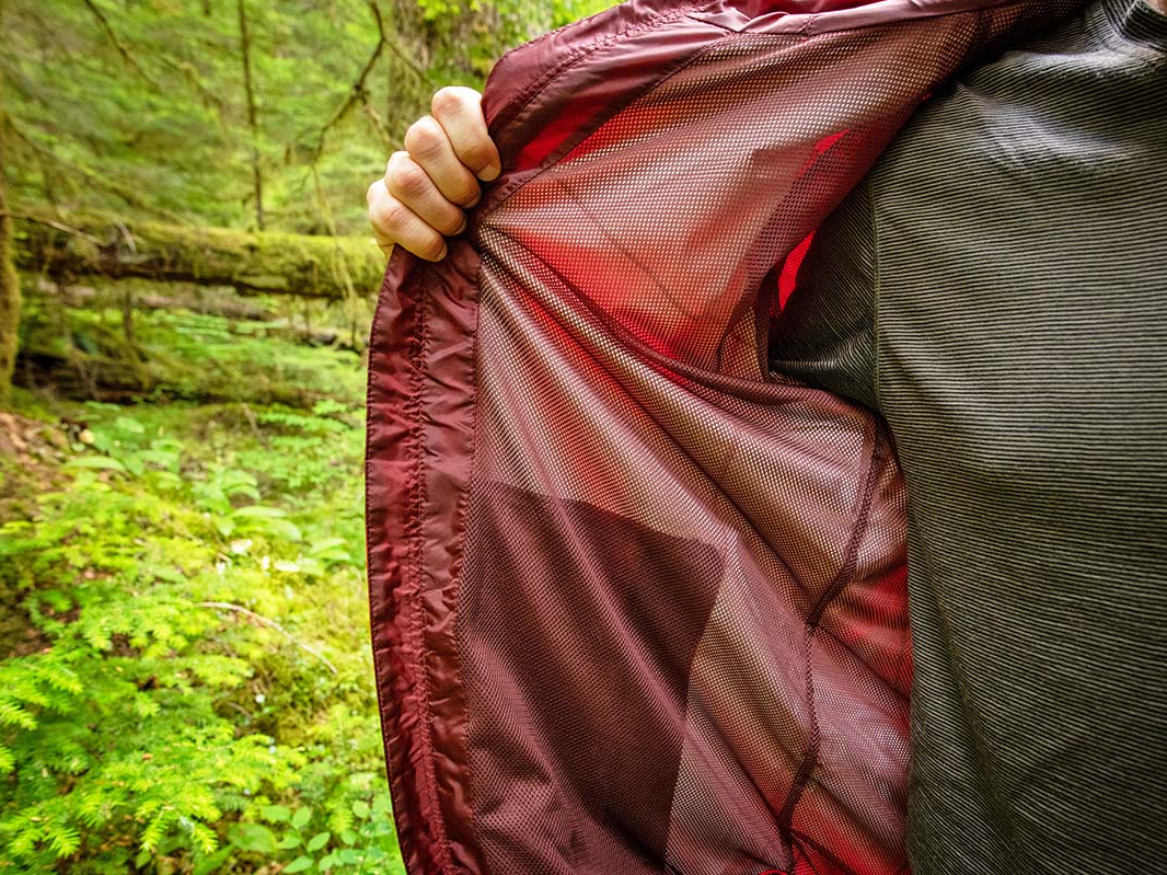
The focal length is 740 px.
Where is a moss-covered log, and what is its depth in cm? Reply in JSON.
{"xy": [200, 255], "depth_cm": 384.6}
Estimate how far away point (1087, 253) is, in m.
0.997
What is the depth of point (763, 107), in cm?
111.3
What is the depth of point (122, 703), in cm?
169.0
